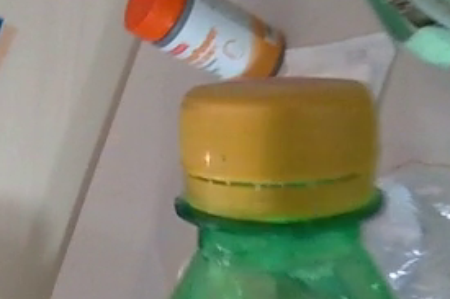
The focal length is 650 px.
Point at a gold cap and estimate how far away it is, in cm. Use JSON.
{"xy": [279, 149], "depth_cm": 8.6}
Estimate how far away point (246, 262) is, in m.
0.091
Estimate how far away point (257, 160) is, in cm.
8.7
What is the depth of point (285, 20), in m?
0.484
